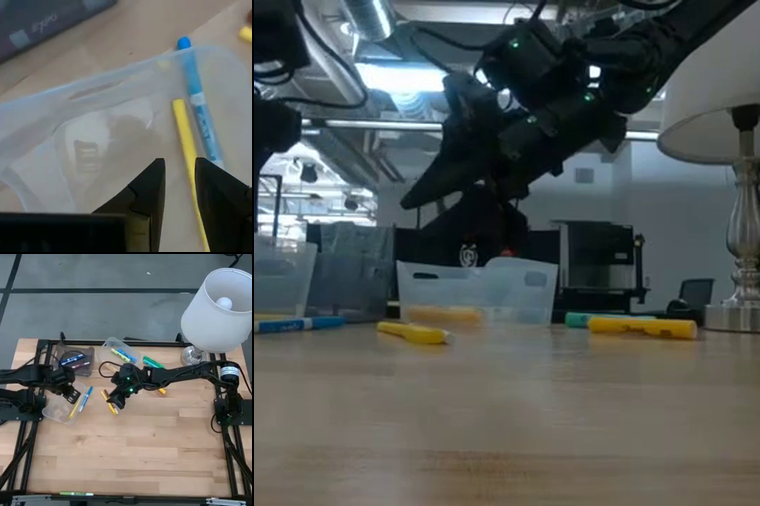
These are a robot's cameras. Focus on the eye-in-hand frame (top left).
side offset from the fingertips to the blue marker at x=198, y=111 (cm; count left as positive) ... -2.9
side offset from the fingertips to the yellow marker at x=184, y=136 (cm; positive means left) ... -1.7
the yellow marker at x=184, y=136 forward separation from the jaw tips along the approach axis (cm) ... 8.3
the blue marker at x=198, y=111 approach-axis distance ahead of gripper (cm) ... 8.9
